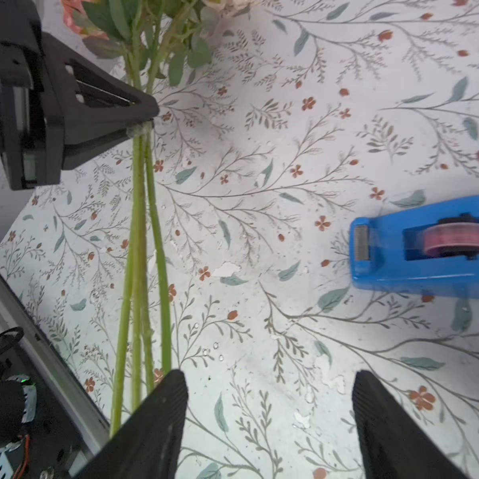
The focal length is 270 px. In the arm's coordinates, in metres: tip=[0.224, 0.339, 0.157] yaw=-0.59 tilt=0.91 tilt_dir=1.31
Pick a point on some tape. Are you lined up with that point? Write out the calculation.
Tape: at (456, 240)
Where the gripper would land, going straight down: (337, 366)
Error right in the image ≈ 0.088 m
Error up in the image ≈ 0.071 m
Image right, in the arm's axes = (cos(yaw), sin(yaw)) = (cos(-0.59), sin(-0.59)) = (0.831, -0.556)
Image up, in the arm's axes = (-sin(yaw), cos(yaw)) = (0.556, 0.831)
Move = error right × image right + error up × image up = 0.088 × (0.831, -0.556) + 0.071 × (0.556, 0.831) = (0.113, 0.010) m
Goal = tip + move = (0.224, 0.339) + (0.113, 0.010) = (0.337, 0.349) m
Distance to move = √(0.113² + 0.010²) = 0.113 m
Lined up (within 0.02 m)? 0.113 ≥ 0.02, so no
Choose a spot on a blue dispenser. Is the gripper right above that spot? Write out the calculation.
Blue dispenser: at (379, 273)
Where the gripper would land, going straight down: (337, 366)
Error right in the image ≈ 0.040 m
Error up in the image ≈ 0.061 m
Image right, in the arm's axes = (cos(yaw), sin(yaw)) = (cos(-0.59), sin(-0.59)) = (0.831, -0.556)
Image up, in the arm's axes = (-sin(yaw), cos(yaw)) = (0.556, 0.831)
Move = error right × image right + error up × image up = 0.040 × (0.831, -0.556) + 0.061 × (0.556, 0.831) = (0.067, 0.028) m
Goal = tip + move = (0.224, 0.339) + (0.067, 0.028) = (0.291, 0.367) m
Distance to move = √(0.067² + 0.028²) = 0.073 m
Lined up (within 0.02 m)? 0.073 ≥ 0.02, so no
